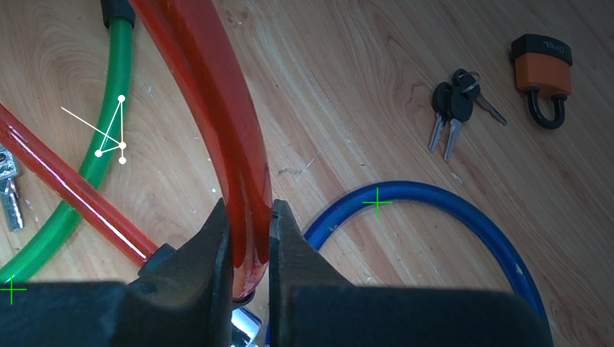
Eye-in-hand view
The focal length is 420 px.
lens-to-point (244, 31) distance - 0.27 meters
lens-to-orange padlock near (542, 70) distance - 0.33 meters
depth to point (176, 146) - 0.23 meters
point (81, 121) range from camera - 0.22 meters
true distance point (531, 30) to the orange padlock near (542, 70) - 0.06 meters
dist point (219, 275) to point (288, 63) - 0.21 meters
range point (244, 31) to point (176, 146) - 0.09 meters
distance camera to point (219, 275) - 0.08 meters
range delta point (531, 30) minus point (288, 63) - 0.10 meters
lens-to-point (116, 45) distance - 0.23 meters
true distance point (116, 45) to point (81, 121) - 0.05 meters
